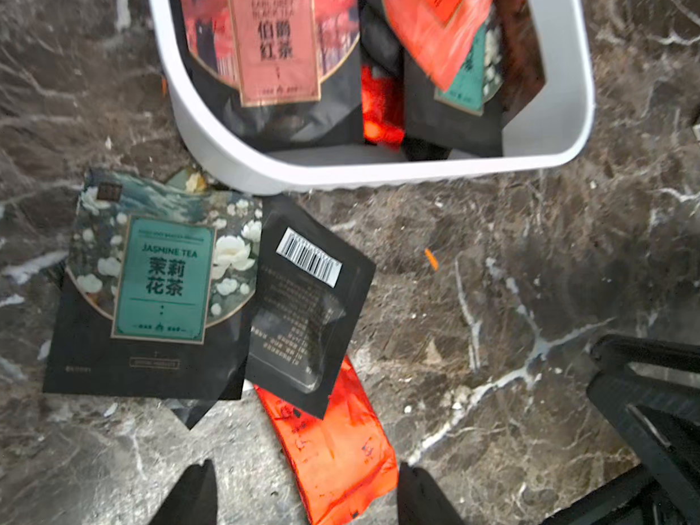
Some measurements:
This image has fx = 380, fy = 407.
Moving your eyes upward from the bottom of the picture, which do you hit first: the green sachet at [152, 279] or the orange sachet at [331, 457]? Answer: the orange sachet
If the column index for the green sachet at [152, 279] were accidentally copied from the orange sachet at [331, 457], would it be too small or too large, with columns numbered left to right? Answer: too large
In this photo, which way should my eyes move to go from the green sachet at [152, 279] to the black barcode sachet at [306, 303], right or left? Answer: right
